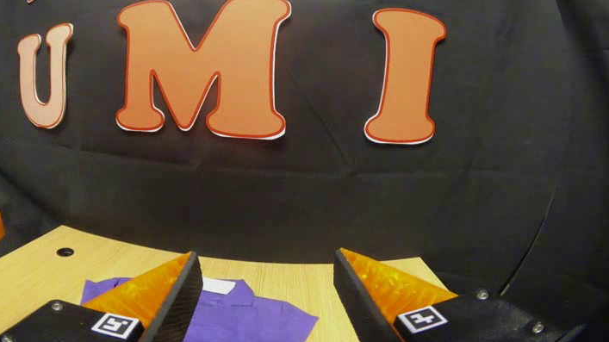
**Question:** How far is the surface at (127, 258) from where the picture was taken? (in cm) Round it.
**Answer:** About 59 centimeters

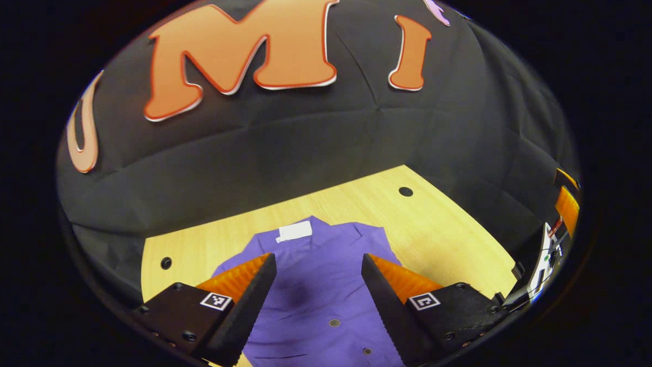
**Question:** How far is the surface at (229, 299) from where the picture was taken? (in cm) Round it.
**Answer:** About 6 centimeters

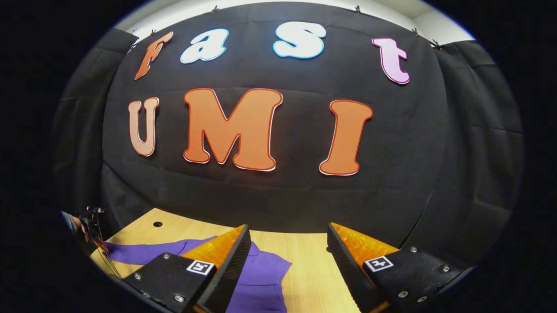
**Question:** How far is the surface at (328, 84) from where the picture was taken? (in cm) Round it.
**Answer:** About 48 centimeters

